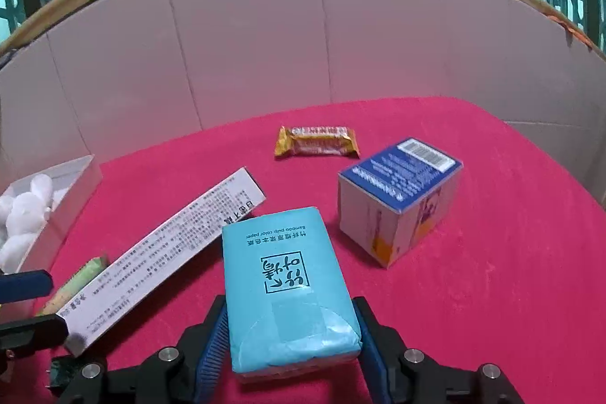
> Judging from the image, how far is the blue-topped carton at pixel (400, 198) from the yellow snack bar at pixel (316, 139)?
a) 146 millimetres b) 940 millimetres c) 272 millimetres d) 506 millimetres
a) 146 millimetres
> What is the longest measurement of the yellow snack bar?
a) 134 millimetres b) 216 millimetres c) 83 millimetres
c) 83 millimetres
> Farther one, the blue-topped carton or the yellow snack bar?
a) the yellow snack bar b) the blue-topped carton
a) the yellow snack bar
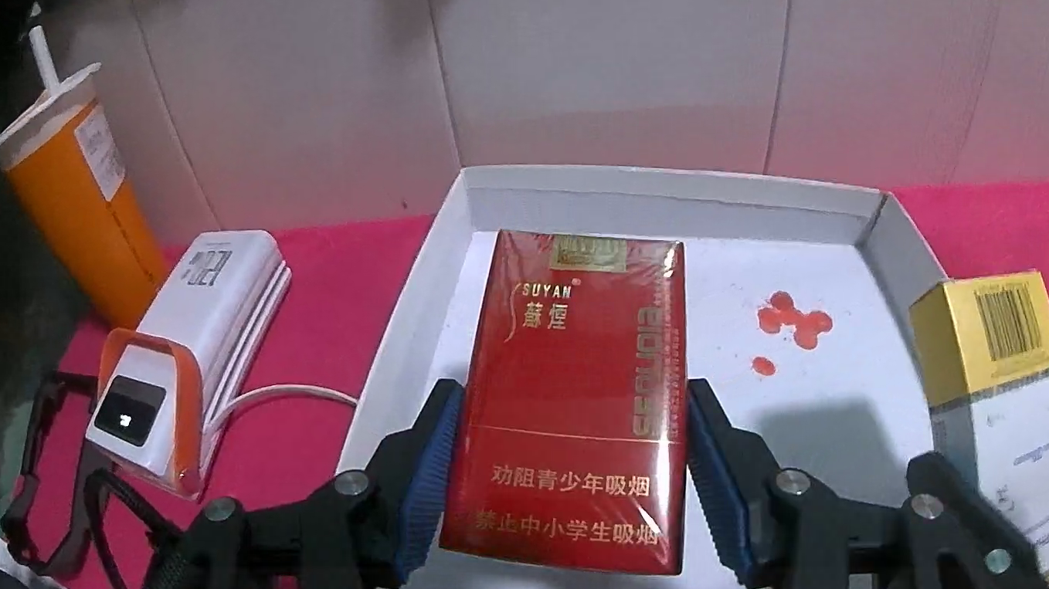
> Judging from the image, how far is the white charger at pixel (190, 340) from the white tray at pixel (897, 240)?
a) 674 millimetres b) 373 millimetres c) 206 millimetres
b) 373 millimetres
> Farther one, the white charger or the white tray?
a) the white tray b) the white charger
a) the white tray
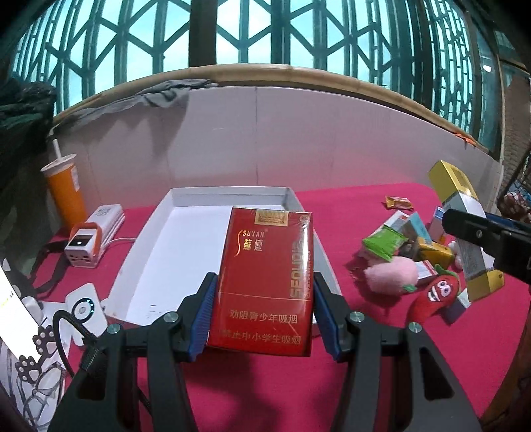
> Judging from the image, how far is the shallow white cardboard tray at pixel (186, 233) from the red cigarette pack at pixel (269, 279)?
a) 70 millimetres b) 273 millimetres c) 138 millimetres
b) 273 millimetres
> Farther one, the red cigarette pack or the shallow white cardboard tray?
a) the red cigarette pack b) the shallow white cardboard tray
b) the shallow white cardboard tray
